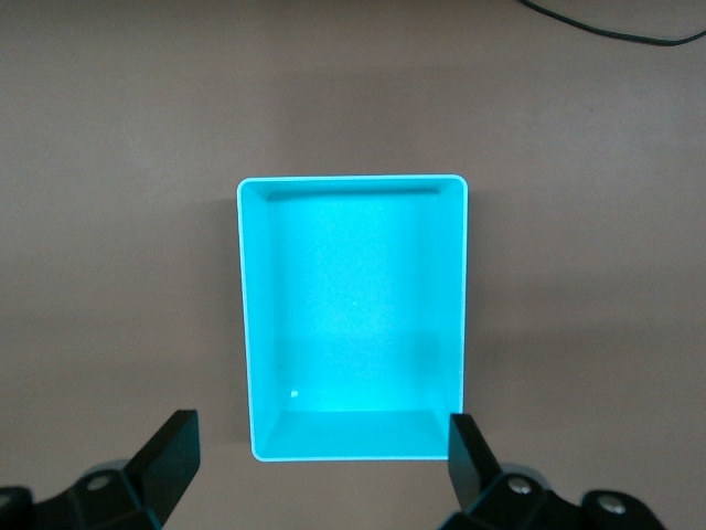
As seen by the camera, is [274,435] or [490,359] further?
[490,359]

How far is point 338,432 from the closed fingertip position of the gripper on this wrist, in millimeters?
383

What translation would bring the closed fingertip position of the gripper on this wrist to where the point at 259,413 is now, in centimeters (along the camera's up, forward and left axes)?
(-10.3, 30.8, 9.6)

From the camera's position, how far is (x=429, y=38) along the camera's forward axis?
509 millimetres

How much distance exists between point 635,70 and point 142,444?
2.609 ft

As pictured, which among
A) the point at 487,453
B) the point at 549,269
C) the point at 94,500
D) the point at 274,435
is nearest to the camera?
the point at 94,500

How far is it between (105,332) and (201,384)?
0.143 metres

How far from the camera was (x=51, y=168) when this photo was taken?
1.750 feet

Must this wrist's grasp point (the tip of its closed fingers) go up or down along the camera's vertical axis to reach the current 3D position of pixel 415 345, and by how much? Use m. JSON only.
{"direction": "down", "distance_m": 0.041}

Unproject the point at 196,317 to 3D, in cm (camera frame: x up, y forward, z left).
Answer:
(-6.6, 55.6, 20.7)

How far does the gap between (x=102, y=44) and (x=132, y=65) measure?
1.73 inches

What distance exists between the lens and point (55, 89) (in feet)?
1.710

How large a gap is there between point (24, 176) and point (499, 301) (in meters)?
0.624

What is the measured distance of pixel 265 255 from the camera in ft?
1.688

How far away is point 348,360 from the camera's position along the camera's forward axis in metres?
0.555

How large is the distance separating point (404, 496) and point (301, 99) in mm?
539

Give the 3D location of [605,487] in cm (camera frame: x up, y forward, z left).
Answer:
(-30.2, 57.8, -34.1)

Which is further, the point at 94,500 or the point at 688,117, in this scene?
the point at 688,117

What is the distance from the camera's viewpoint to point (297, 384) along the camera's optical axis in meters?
0.560

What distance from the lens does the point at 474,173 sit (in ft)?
1.735

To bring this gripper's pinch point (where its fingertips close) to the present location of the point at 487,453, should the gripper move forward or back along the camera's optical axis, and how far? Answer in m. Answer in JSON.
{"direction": "back", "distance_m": 0.044}

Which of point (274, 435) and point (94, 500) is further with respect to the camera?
point (274, 435)

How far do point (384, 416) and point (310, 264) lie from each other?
0.218 metres

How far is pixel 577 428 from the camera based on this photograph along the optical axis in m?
0.569

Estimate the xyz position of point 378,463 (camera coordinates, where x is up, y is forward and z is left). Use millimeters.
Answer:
(-266, 577, -31)

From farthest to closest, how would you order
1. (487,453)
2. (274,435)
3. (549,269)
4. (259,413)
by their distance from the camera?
(549,269) → (274,435) → (259,413) → (487,453)

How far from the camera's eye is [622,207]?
1.746ft
